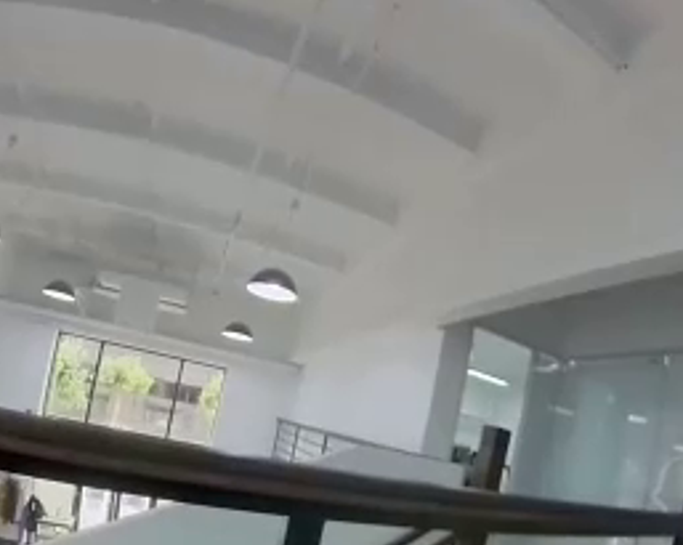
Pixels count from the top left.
Input: Looking at this photo, is the spot at column 671, row 498 or the spot at column 35, row 208 farther from where the picture was taken?
Options: the spot at column 671, row 498 | the spot at column 35, row 208
Output: the spot at column 35, row 208
Input: Given 6 metres, is the spot at column 184, row 190 nearer the camera than that?
Options: No | Yes
Output: Yes
Input: Going by depth from the camera, is the spot at column 147, row 304 the nearer one relative to the spot at column 679, row 338?
Options: Yes | No
Output: No
Input: Please compute the straight-line distance between the spot at column 35, row 208 and the spot at column 524, row 214.
Options: 5.61 metres | 11.78 metres | 2.67 metres
Output: 5.61 metres
Input: Quick one: the spot at column 524, row 214 or the spot at column 142, row 410, which is farther out from the camera?
Options: the spot at column 524, row 214 | the spot at column 142, row 410
Output: the spot at column 142, row 410
Input: Could you work out the distance between the spot at column 184, row 190 and the spot at column 671, row 498?
Options: 8.84 metres | 13.44 metres | 3.82 metres | 5.81 metres
Output: 5.81 metres
